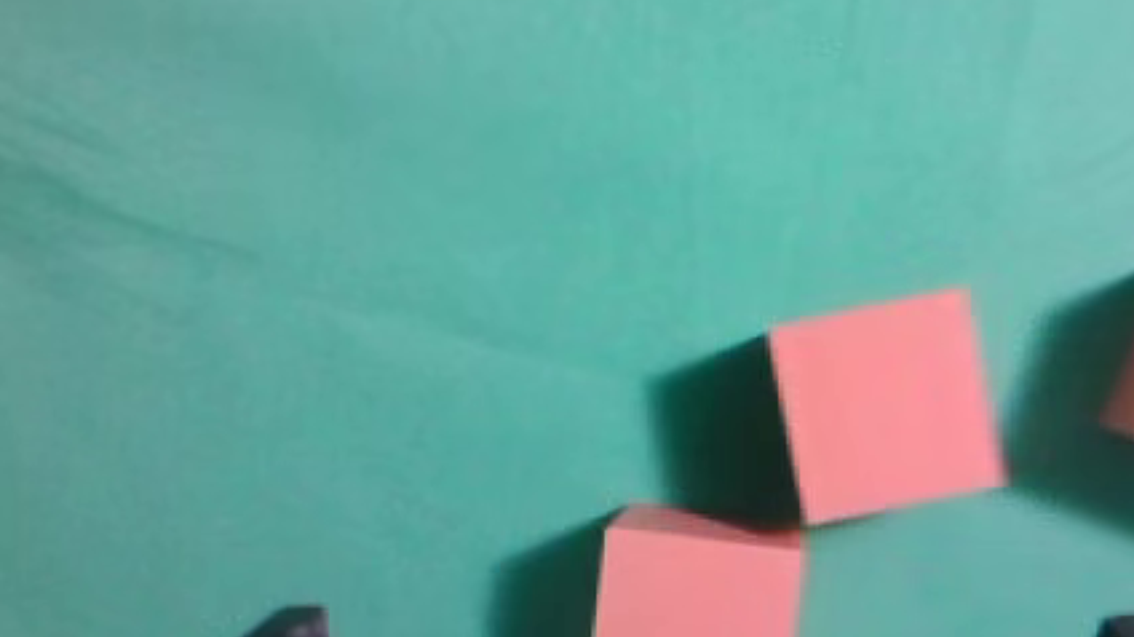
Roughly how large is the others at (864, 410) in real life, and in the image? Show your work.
Real size ≈ 3.2 cm
Edges: (785, 428), (989, 383)
Apparent size = sqrt((989 - 785)^2 + (428 - 383)^2) = 209 px
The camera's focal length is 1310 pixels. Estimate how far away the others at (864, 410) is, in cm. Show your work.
Distance from the camera = focal length * real size / apparent size = 1310 * 3.2 / 209 = 20.1 cm
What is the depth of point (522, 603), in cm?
23.2
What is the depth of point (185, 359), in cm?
23.6
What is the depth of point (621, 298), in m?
0.23
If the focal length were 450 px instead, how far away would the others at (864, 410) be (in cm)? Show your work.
Distance from the camera = focal length * real size / apparent size = 450 * 3.2 / 209 = 6.9 cm
